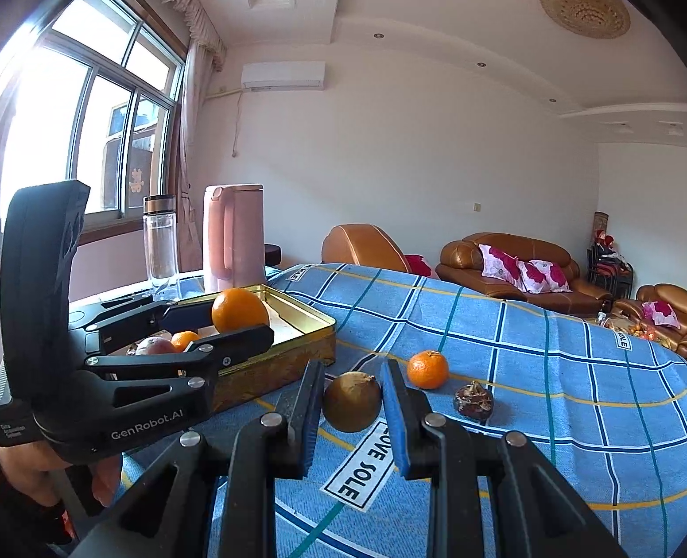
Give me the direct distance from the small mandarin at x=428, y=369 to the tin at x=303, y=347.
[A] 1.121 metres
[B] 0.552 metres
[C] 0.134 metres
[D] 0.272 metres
[C] 0.134 metres
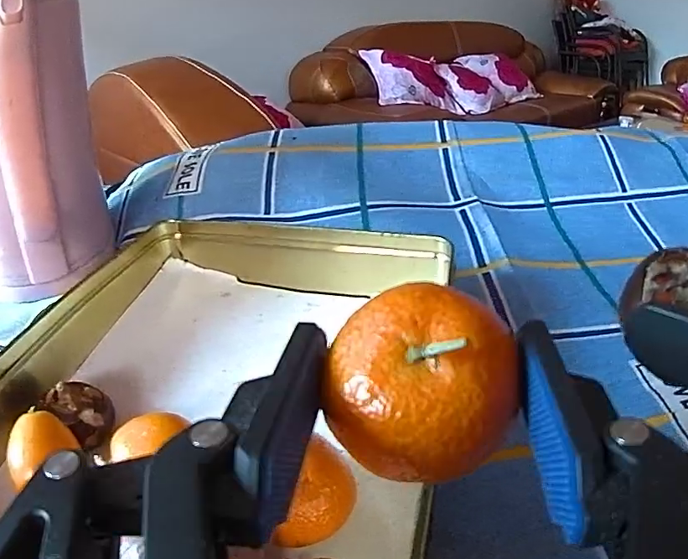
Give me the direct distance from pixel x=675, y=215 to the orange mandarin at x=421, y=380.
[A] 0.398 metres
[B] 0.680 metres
[A] 0.398 metres
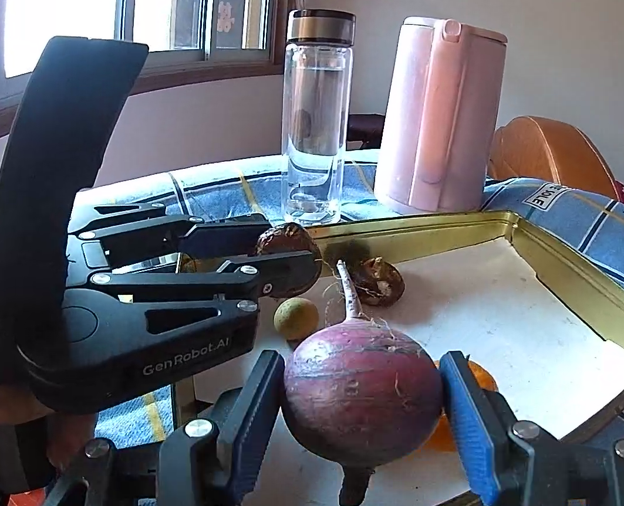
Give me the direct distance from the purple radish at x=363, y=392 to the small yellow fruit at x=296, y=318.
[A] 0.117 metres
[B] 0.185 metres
[A] 0.117 metres
